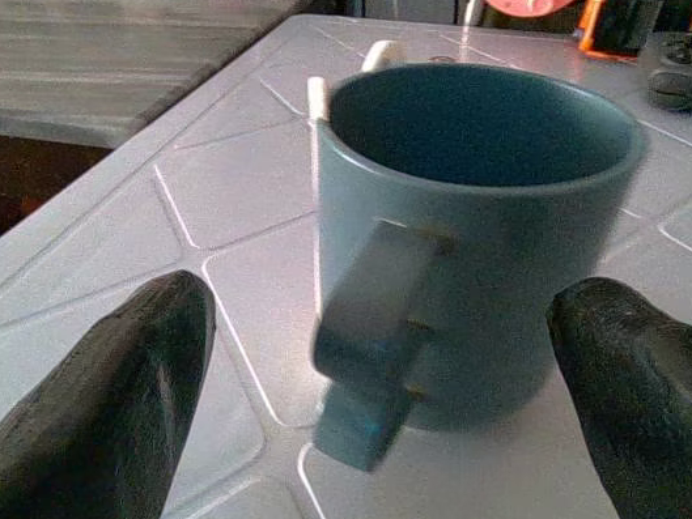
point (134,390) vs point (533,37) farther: Point (533,37)
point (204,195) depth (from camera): 10.6 inches
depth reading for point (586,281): 3.8 inches
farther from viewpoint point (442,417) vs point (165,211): Point (165,211)
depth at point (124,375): 2.6 inches
